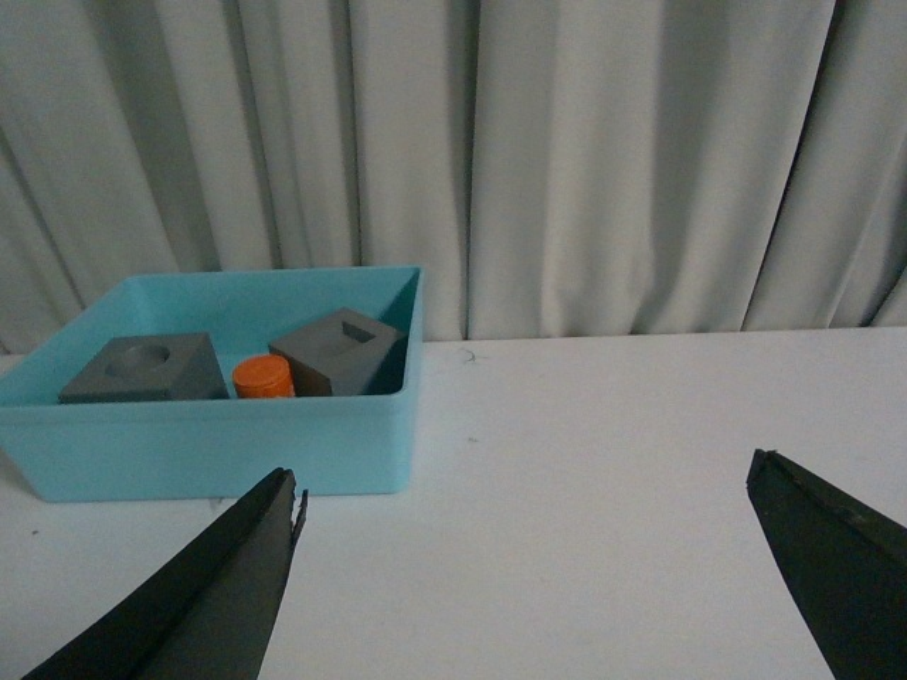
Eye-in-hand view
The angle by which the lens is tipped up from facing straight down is 59 degrees.
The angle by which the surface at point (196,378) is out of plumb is 1 degree.
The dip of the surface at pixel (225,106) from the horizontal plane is 84 degrees.
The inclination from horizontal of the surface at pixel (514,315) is 83 degrees.
